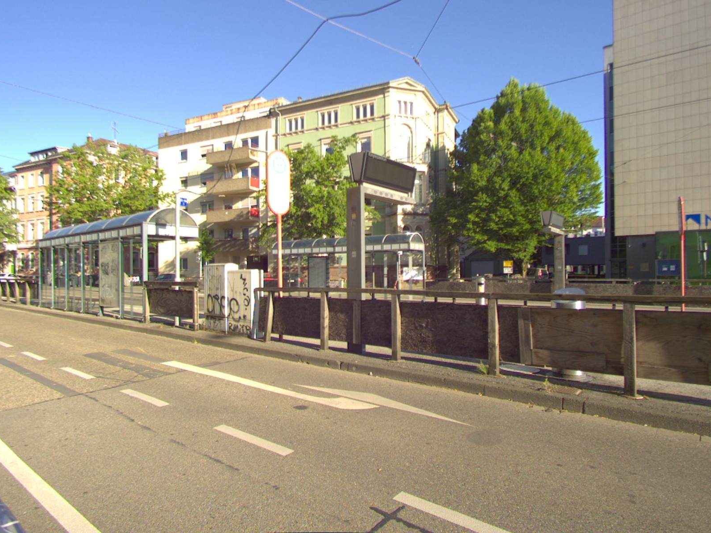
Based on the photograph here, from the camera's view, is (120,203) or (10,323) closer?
(10,323)

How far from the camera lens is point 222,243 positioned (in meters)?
40.8

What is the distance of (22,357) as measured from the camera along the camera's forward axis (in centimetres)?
735

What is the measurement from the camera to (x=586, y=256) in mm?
66491

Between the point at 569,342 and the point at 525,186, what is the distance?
25.9 m

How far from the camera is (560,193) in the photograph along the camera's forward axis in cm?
3194

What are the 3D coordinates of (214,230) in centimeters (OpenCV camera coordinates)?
(-1404, -346, 4310)

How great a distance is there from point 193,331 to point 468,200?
29.5m

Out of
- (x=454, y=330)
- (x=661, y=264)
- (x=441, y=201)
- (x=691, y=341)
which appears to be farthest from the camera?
(x=441, y=201)

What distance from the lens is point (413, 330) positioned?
6355 millimetres

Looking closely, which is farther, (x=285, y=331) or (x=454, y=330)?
(x=285, y=331)

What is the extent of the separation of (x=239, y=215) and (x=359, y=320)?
35.2 m

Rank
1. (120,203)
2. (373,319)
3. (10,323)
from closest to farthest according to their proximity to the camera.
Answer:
(373,319) < (10,323) < (120,203)

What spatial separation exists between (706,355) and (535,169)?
89.0 ft

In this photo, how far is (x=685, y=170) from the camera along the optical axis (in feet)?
107

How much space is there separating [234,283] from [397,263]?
12.3 m

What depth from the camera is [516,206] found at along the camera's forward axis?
29360mm

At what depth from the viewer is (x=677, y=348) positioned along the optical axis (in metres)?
4.58

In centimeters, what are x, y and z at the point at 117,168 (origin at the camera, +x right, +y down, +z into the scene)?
(-2522, -1010, 4526)

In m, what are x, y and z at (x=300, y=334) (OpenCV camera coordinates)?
(-0.97, 1.15, 7.72)

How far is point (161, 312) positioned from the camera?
34.7 ft

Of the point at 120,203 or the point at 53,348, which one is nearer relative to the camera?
the point at 53,348

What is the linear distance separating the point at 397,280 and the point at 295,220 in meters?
15.5
